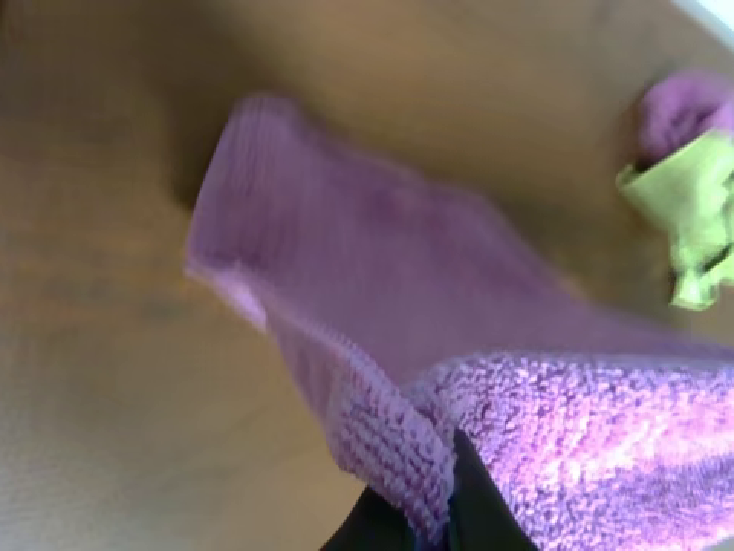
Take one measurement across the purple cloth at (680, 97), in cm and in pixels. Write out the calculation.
True size ≈ 7.0 cm
Edge pixels: (672, 75), (695, 138)
Size in the image = sqrt((695 - 672)^2 + (138 - 75)^2) = 67 px
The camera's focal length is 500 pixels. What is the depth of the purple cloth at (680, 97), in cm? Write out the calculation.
Depth = focal length * true size / size in the image = 500 * 7.0 / 67 = 52.2 cm
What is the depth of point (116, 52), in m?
0.21
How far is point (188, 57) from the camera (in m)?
0.23
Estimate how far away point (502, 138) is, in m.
0.37
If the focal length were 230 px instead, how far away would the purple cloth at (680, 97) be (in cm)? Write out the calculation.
Depth = focal length * true size / size in the image = 230 * 7.0 / 67 = 24.0 cm
